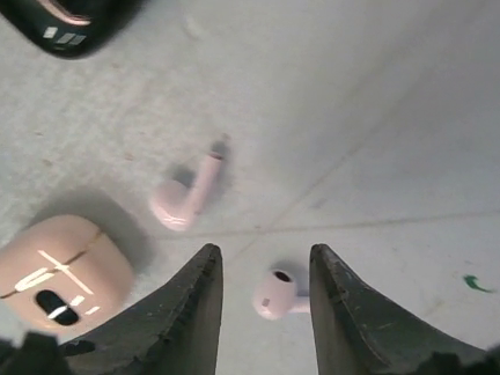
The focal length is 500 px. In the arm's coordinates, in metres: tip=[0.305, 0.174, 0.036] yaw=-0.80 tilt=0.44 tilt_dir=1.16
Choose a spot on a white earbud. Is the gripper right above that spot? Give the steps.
White earbud: at (177, 200)
Going straight down, the gripper lands at: (279, 204)
Offset right in the image ≈ -0.033 m
Offset up in the image ≈ 0.003 m
Image right, in the arm's axes = (cos(yaw), sin(yaw)) = (cos(-0.80), sin(-0.80)) = (0.697, -0.717)
Image up, in the arm's axes = (-sin(yaw), cos(yaw)) = (0.717, 0.697)
Move = offset right × image right + offset up × image up = -0.033 × (0.697, -0.717) + 0.003 × (0.717, 0.697) = (-0.021, 0.026) m
Target = tip + move = (0.305, 0.174) + (-0.021, 0.026) = (0.284, 0.200) m
Distance to move = √((-0.021)² + 0.026²) = 0.033 m
Lined up (within 0.02 m)? 0.033 ≥ 0.02, so no
